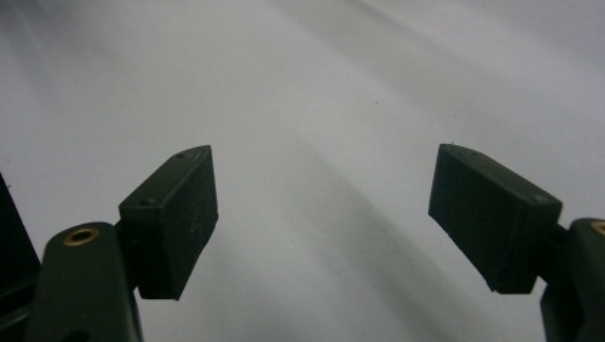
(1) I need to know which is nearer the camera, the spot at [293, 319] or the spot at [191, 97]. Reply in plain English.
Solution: It's the spot at [293, 319].
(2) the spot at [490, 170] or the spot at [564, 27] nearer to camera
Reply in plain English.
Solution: The spot at [490, 170] is nearer.
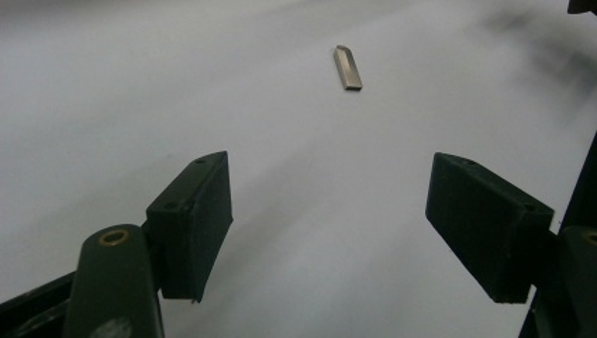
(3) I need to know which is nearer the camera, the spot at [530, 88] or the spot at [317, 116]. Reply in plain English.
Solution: It's the spot at [317, 116].
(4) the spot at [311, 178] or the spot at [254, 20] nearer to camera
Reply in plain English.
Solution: The spot at [311, 178] is nearer.
